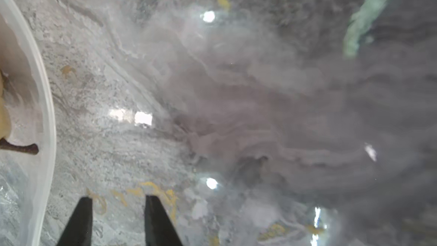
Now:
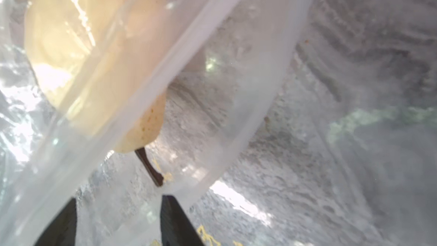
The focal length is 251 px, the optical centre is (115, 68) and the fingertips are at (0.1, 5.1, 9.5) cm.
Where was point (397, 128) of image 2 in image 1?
[144, 25]
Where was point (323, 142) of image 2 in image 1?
[111, 68]
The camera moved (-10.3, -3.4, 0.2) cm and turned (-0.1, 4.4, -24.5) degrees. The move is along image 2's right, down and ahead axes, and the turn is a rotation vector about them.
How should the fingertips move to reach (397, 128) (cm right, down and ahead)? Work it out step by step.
In image 1: (144, 25)
Lens distortion: small
Without the rotation = (144, 25) rotated by (0.1, -4.4, 24.5) degrees = (140, 37)
Parallax in x = 140 - 397 = -257 px
Pixels from centre = 140 - 115 = 25 px
Depth = (focal length × move right - pixels from centre × move ahead) / parallax = (251 × (-10.3) - 25 × 0.2) / (-257) = (-2585.3 - 5) / (-257) = -2590.3 / (-257) = 10.1 cm
Right of the camera ≈ 11.4 cm
Down from the camera ≈ 2.2 cm
Offset = (right, down, depth) - fingertips = (11.4, 2.2, 10.1) - (0.1, 5.1, 9.5) = (11.3, -2.9, 0.6) cm
Between the fingers? no
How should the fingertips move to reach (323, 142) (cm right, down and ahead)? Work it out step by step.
In image 1: (111, 68)
Lens distortion: small
Without the rotation = (111, 68) rotated by (0.1, -4.4, 24.5) degrees = (93, 62)
Parallax in x = 93 - 323 = -230 px
Pixels from centre = 93 - 115 = -22 px
Depth = (focal length × move right - pixels from centre × move ahead) / parallax = (251 × (-10.3) - (-22) × 0.2) / (-230) = (-2585.3 - (-4.4)) / (-230) = -2580.9 / (-230) = 11.2 cm
Right of the camera ≈ 9.3 cm
Down from the camera ≈ 3.1 cm
Offset = (right, down, depth) - fingertips = (9.3, 3.1, 11.2) - (0.1, 5.1, 9.5) = (9.2, -2.0, 1.7) cm
Between the fingers? no
